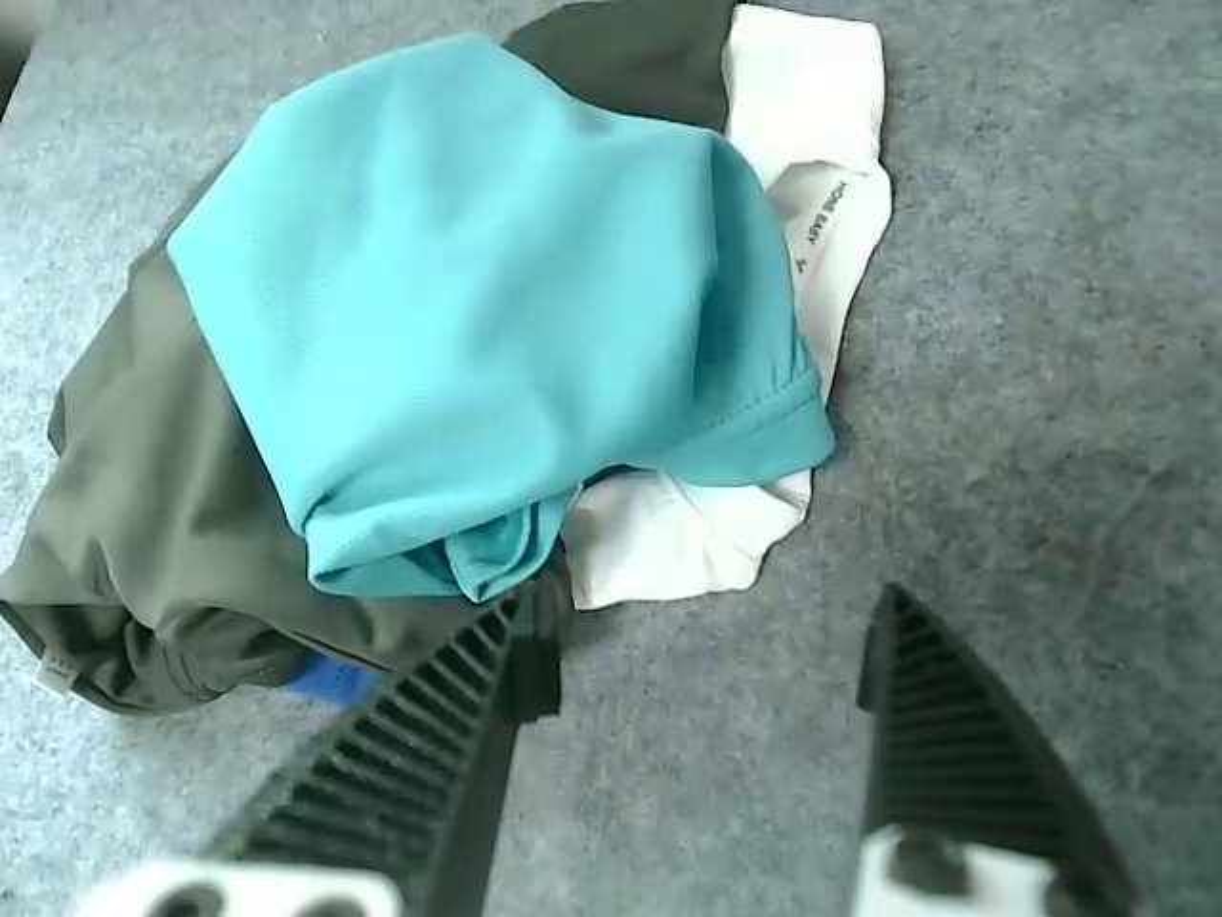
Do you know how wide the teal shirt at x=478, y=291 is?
157 mm
